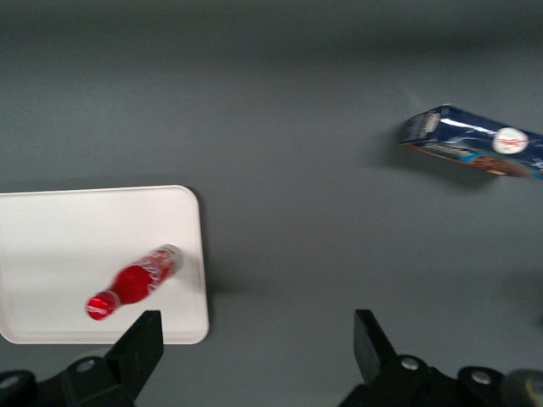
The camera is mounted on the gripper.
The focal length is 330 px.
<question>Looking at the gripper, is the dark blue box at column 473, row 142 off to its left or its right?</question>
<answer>Pretty sure it's right.</answer>
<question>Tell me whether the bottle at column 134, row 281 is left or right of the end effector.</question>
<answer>Pretty sure it's left.</answer>
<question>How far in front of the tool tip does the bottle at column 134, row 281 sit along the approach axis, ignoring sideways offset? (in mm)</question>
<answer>Roughly 242 millimeters ahead of the tips.</answer>
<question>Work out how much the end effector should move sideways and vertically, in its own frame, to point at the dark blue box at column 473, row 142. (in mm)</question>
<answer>Move 233 millimeters right and 95 millimeters up.</answer>
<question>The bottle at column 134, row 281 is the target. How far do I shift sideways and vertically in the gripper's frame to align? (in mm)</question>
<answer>It's 167 millimeters left and 76 millimeters down in the gripper's frame.</answer>
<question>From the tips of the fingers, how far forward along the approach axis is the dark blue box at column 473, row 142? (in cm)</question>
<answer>22.8 centimeters in the pointing direction.</answer>
